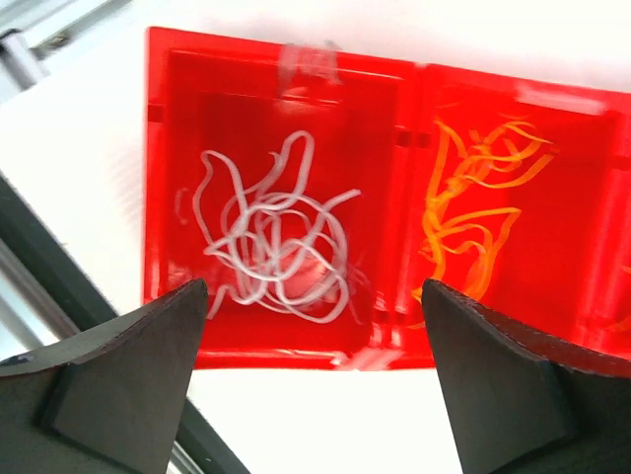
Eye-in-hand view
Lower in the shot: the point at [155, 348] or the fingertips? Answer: the point at [155, 348]
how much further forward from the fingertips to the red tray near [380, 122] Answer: approx. 8.2cm
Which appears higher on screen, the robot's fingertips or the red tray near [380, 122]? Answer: the red tray near [380, 122]
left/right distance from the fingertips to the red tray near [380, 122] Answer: right by 3.2cm
